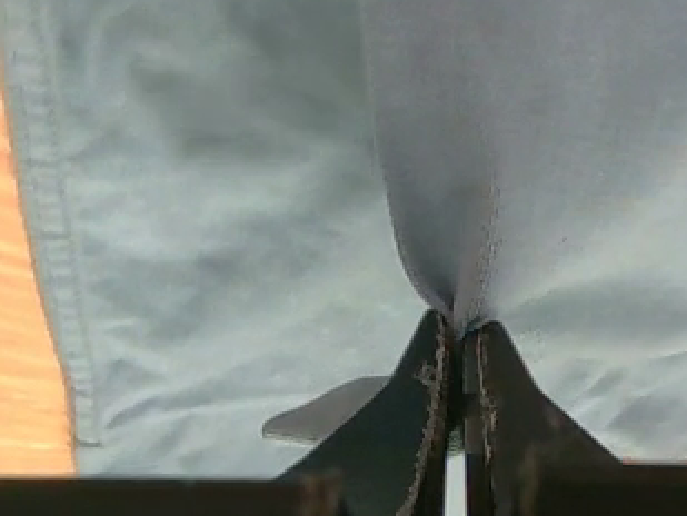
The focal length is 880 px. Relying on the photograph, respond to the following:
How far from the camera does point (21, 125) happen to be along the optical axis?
199 mm

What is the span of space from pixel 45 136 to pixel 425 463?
0.146 metres

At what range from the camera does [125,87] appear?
19.8cm

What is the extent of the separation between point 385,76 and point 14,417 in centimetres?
15.2

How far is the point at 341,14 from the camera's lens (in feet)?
0.648

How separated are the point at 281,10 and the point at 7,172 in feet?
0.234

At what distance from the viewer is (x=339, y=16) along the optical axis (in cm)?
19.8

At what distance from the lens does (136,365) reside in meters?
0.257

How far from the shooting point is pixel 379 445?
89 mm

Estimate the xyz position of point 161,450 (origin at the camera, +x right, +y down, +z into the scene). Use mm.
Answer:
(-55, 59, 285)

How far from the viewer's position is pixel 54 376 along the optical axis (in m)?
0.255

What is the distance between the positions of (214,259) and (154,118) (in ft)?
0.151

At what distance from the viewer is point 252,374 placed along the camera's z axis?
272mm

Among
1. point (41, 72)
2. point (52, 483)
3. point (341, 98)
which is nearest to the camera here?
point (52, 483)

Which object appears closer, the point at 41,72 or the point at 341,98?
the point at 41,72

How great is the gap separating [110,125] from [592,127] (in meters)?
0.110

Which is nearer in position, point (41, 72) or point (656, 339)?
point (41, 72)

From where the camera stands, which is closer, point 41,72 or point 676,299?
point 41,72

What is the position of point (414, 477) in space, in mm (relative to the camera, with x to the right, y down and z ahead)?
(7, 20, 80)

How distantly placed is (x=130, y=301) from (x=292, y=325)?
4.7 centimetres

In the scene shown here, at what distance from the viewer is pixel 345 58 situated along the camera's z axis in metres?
0.206

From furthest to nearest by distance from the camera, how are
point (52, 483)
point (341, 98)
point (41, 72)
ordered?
point (341, 98)
point (41, 72)
point (52, 483)

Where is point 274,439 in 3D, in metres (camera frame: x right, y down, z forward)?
(-0.021, 0.059, 0.295)
